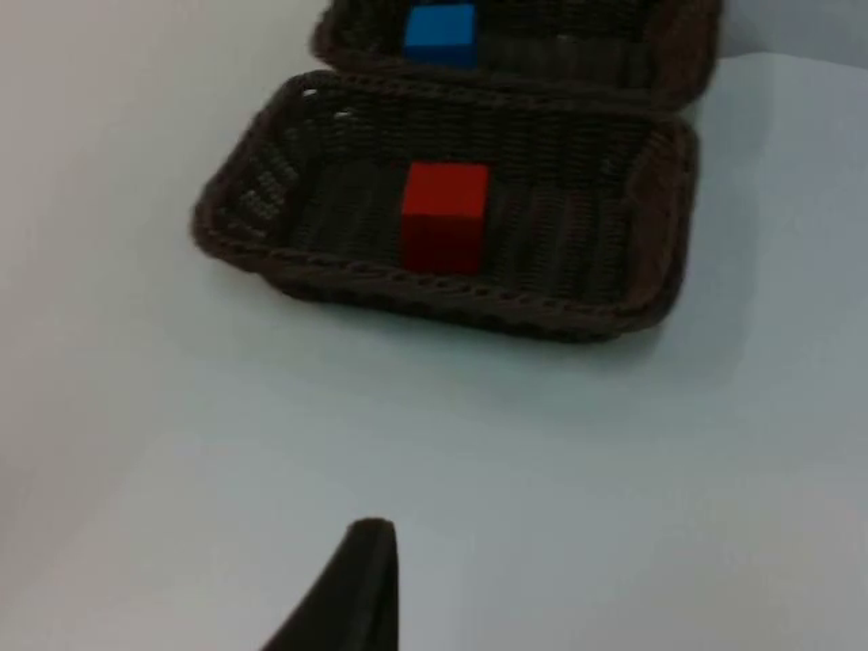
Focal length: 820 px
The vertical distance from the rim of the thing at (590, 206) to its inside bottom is 5.2 cm.
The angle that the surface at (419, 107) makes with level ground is 76°.
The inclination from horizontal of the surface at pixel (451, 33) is 6°.
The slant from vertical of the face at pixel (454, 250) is 2°.
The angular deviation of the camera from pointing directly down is 42°.
